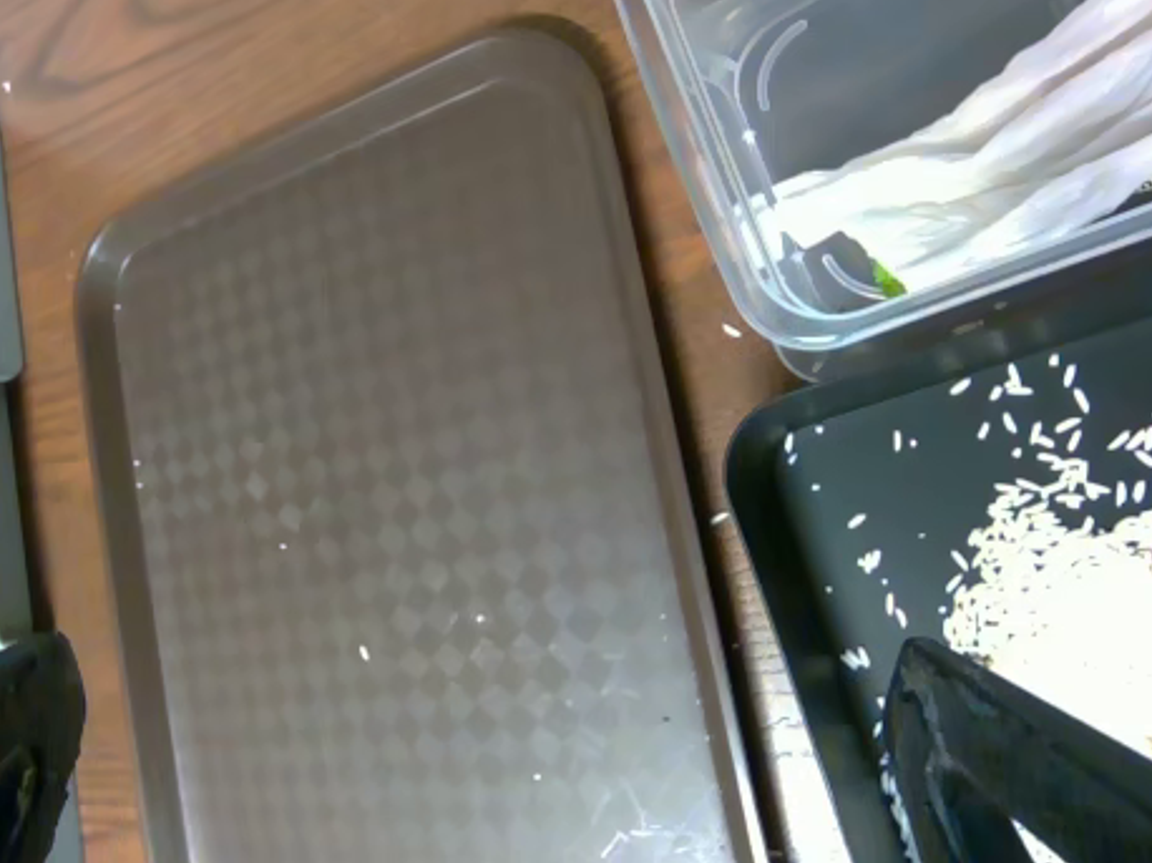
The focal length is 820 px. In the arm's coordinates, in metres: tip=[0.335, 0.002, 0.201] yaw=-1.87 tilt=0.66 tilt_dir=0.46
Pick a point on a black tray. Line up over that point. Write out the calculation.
Black tray: pixel (1120, 323)
Where the gripper would land: (742, 542)
Gap right in the image ≈ 0.099 m
Gap up in the image ≈ 0.064 m
Image right, in the arm's axes = (cos(yaw), sin(yaw)) = (cos(-1.87), sin(-1.87)) = (-0.295, -0.956)
Image up, in the arm's axes = (-sin(yaw), cos(yaw)) = (0.956, -0.295)
Move = gap right * image right + gap up * image up = 0.099 * (-0.295, -0.956) + 0.064 * (0.956, -0.295) = (0.032, -0.114) m
Target = tip + move = (0.335, 0.002) + (0.032, -0.114) = (0.367, -0.112) m
Distance to move = sqrt(0.032^2 + (-0.114)^2) = 0.118 m
Lined up to begin with (within 0.02 m)? 0.118 >= 0.02, so no
